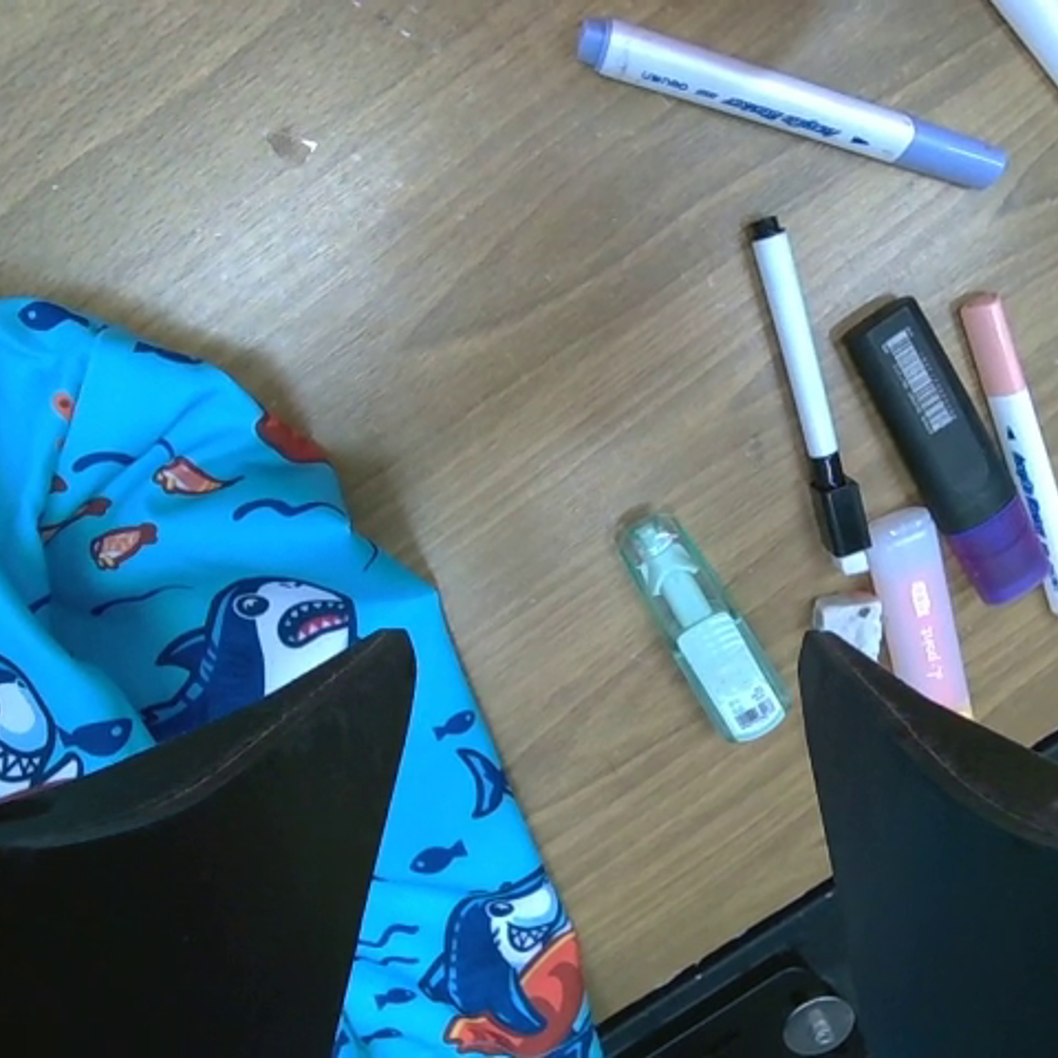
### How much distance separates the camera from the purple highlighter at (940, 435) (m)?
0.262 m.

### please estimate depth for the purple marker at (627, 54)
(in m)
0.215 m.

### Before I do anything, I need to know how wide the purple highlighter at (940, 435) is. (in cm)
2.6 cm.

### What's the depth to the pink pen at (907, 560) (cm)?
27.6 cm.

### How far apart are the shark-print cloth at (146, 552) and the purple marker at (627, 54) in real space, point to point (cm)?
17.1 cm.

